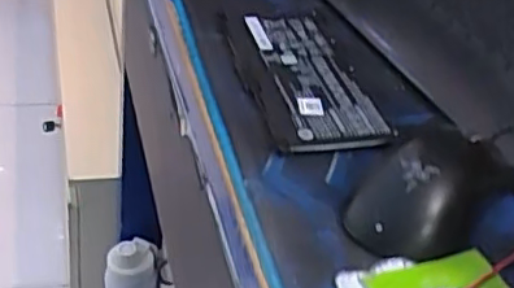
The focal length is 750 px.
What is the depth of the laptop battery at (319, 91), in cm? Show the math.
Endpoints: (220, 17), (395, 136)
Actual size: about 15.7 cm
Size in pixels = sqrt((395 - 220)^2 + (136 - 17)^2) = 212 px
Depth = focal length * actual size / size in pixels = 750 * 15.7 / 212 = 55.5 cm
